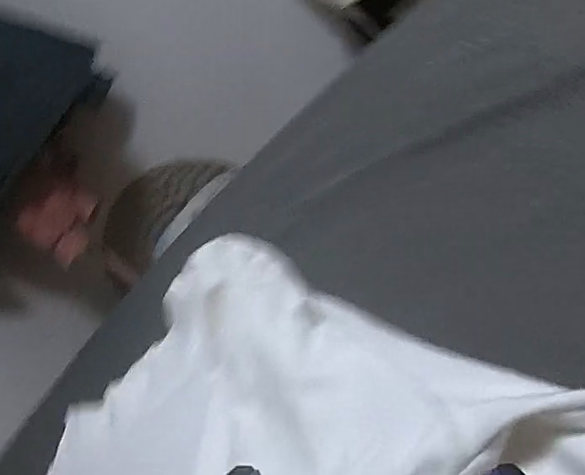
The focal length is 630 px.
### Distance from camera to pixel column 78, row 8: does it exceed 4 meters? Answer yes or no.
No.

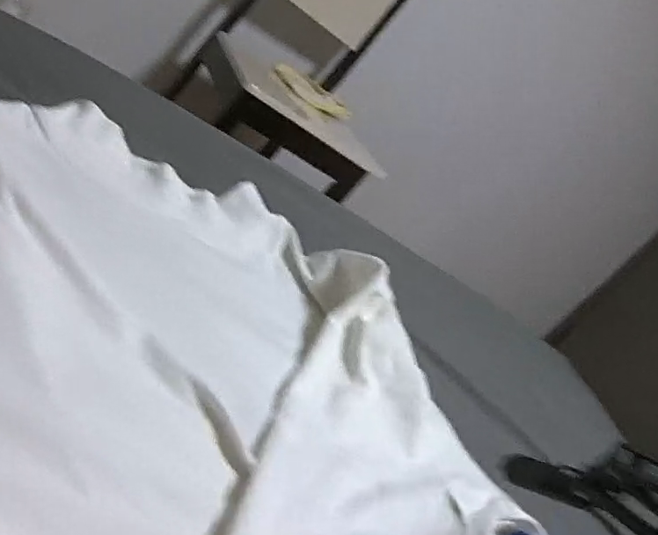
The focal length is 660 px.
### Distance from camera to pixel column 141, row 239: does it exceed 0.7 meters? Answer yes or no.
No.

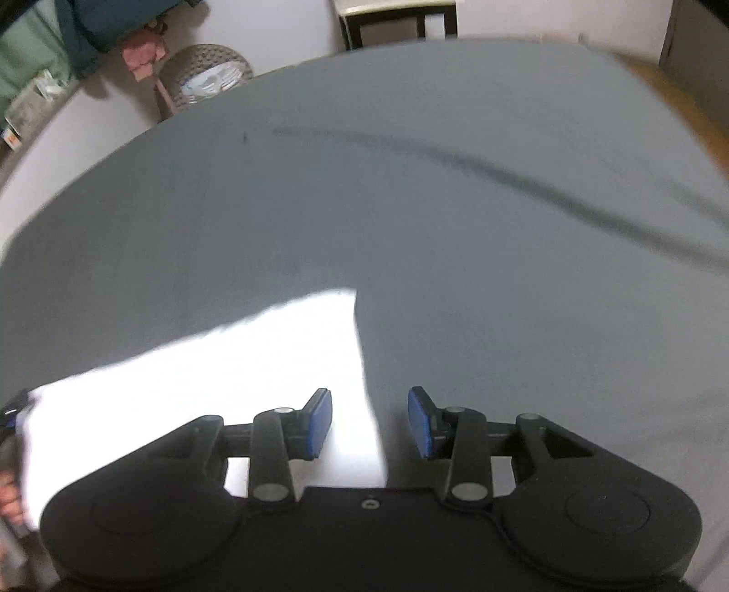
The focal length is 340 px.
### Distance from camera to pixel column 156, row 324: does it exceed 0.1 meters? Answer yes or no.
Yes.

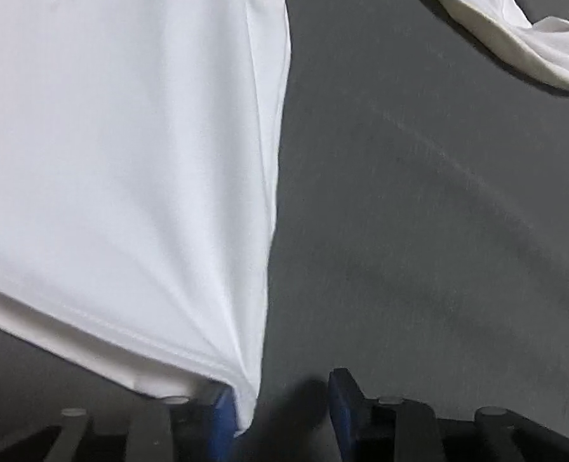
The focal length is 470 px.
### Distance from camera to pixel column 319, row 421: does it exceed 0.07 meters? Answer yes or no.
Yes.

